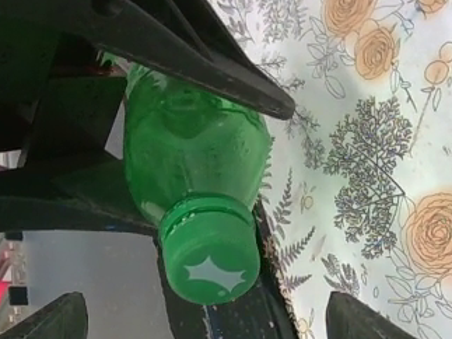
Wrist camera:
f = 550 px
Operator: If you slide a sheet of paper up over the printed photo from its bottom edge, which of the bottle @ (198, 149) or the green cap @ (209, 248) gets hidden first?
Robot: The green cap
Operator: To drag a selection box from the center of the bottle @ (198, 149) to the center of the green cap @ (209, 248) in top-origin pixel coordinates, would the y displacement be positive or negative?
Robot: Positive
